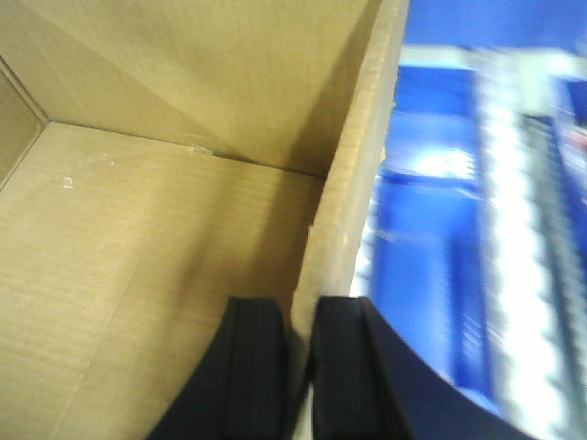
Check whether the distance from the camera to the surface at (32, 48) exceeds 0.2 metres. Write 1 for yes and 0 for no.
1
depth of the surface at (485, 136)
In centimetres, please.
48.9 centimetres
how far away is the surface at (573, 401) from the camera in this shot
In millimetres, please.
306 millimetres
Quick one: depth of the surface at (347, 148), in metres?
0.134 metres
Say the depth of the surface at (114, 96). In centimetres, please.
34.6 centimetres
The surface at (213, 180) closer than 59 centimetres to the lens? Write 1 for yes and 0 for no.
1
